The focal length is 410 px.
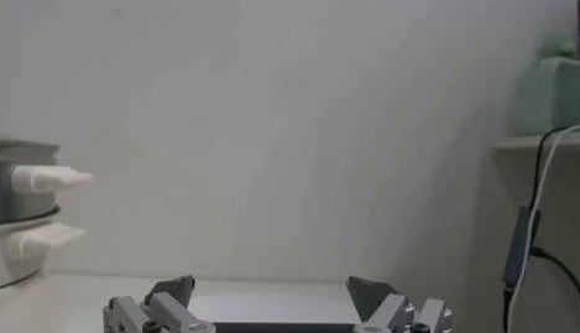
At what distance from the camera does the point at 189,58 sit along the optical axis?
2.357ft

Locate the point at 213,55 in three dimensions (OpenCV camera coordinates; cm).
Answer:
(-13.9, -19.9, 72.8)

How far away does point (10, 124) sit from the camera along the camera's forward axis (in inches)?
25.74

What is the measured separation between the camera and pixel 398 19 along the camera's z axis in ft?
2.628

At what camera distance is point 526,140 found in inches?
31.03

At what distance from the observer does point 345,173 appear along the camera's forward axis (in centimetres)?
78.7

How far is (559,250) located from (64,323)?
0.951 metres

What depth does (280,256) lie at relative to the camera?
0.763 meters

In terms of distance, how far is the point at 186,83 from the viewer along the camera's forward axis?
71.7cm

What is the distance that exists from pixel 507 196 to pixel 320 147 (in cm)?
40.8

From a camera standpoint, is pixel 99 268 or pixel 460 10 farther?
pixel 460 10

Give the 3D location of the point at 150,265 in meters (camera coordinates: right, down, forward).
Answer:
(-0.257, 0.181, 0.713)

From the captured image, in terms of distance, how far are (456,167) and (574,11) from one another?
1.302 ft

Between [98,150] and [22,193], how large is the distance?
1.098 feet

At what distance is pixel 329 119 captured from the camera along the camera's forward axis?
777 millimetres

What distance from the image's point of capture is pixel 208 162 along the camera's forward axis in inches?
28.64

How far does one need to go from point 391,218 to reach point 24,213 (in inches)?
25.08

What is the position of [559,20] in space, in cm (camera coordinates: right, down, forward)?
(53.8, -29.1, 87.8)

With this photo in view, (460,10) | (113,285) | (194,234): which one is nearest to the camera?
(113,285)

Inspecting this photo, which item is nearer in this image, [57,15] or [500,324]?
[57,15]

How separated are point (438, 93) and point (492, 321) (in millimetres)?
486

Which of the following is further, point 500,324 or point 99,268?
point 500,324

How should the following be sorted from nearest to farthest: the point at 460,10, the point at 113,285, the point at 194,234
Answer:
the point at 113,285, the point at 194,234, the point at 460,10
